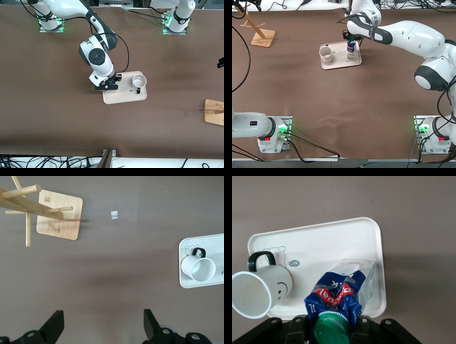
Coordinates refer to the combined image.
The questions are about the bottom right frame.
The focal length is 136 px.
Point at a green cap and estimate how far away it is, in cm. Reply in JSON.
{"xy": [331, 330], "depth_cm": 10.5}
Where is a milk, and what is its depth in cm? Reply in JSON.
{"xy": [340, 291], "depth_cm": 13.2}
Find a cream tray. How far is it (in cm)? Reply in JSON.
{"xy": [336, 238], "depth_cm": 29.2}
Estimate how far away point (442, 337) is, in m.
0.30
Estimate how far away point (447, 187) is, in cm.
24.5
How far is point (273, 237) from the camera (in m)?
0.31
